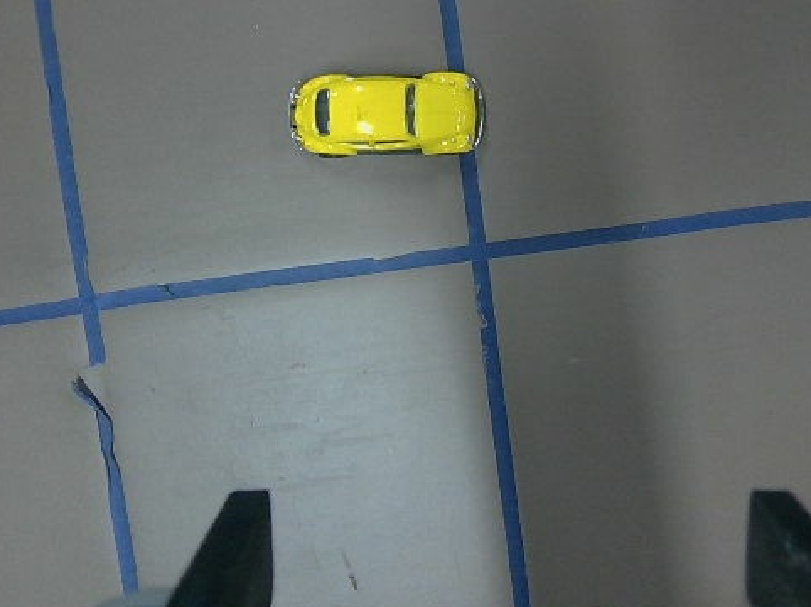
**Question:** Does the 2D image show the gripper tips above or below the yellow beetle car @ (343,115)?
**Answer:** below

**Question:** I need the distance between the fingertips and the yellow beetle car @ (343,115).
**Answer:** 32.1 centimeters

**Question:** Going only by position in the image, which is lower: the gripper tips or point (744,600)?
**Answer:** point (744,600)

